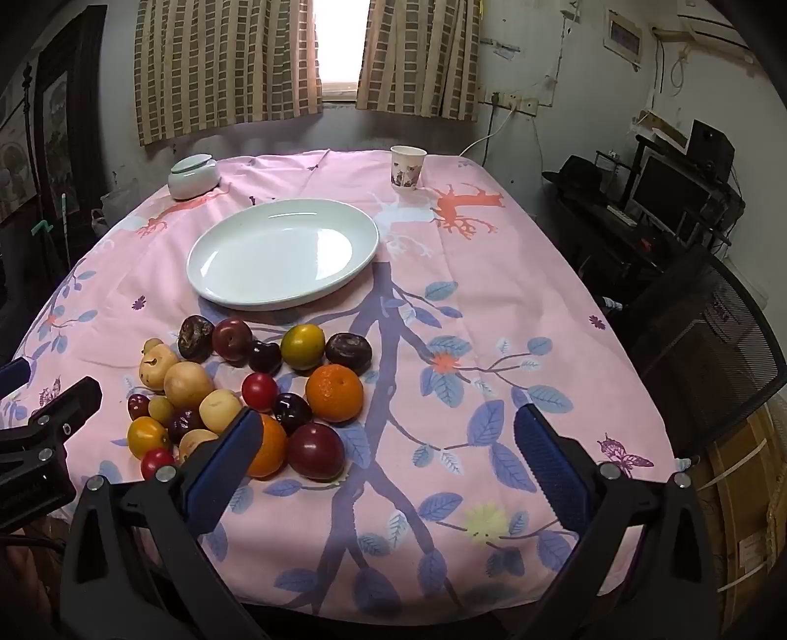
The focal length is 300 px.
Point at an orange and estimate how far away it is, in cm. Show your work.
Location: (334, 390)
Edges: (305, 393), (363, 393)
Size in pixels = 363 - 305 = 58 px
Physical size ≈ 4.4 cm
Depth = focal length × physical size / size in pixels = 300 × 4.4 / 58 = 22.8 cm
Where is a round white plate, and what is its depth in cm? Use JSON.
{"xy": [283, 254], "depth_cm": 38.0}
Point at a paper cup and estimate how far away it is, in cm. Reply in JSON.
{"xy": [406, 158], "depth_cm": 51.9}
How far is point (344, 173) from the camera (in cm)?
62.8
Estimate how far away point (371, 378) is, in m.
0.258
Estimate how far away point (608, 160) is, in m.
0.995
